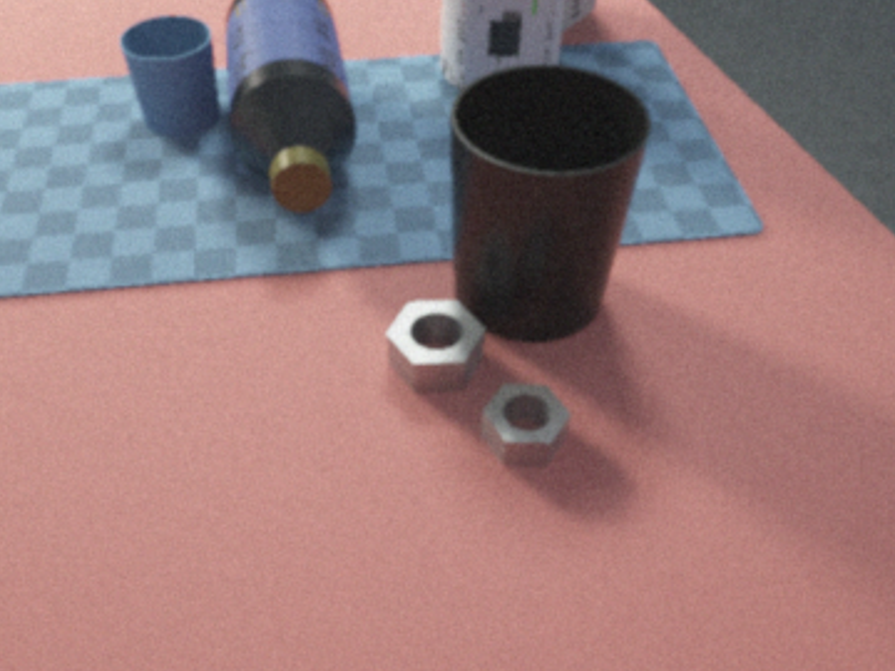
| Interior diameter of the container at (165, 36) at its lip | 5 cm |
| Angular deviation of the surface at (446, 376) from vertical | 0 degrees |
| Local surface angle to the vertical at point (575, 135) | 2 degrees |
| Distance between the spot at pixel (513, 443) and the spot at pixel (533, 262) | 8 cm |
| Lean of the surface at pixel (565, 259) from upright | 3 degrees |
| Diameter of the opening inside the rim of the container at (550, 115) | 8 cm |
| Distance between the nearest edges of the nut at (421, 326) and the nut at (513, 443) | 2 cm |
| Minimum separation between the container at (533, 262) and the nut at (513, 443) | 4 cm |
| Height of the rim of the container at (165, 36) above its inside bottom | 4 cm |
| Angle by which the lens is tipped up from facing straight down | 45 degrees |
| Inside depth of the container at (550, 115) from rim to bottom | 9 cm |
